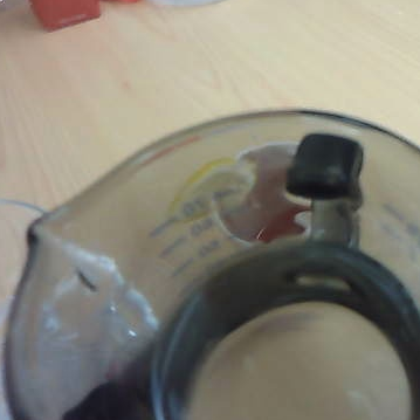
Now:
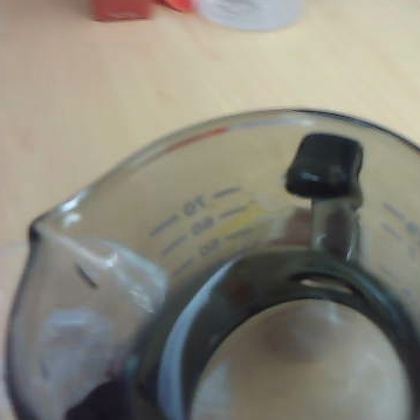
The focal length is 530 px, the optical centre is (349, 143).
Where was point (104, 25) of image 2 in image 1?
[56, 33]
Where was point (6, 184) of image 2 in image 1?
out of view
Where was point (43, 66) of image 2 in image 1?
[0, 89]
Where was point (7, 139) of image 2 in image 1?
out of view
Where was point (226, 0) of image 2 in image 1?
out of view
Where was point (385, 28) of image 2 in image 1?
out of view
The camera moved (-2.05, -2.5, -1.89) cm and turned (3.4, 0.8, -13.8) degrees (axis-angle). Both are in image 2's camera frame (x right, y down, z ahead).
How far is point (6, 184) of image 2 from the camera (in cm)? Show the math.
Match in image 1: out of view, so can't triangulate
Depth ≈ 42.8 cm
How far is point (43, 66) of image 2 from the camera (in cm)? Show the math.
Match in image 1: (0, 89)
Lens distortion: small
Without the rotation = (0, 89) rotated by (-3.4, -0.8, 13.8) degrees = (12, 38)
Parallax in x = 12 − 43 = -31 px
Pixels from centre = 12 − 349 = -337 px
Depth = (focal length × move right − pixels from centre × move ahead) ÷ parallax = (530 × (-2.05) − (-337) × (-1.89)) ÷ (-31) = (-1086.5 − 636.93) ÷ (-31) = -1723.43 ÷ (-31) = 55.6 cm
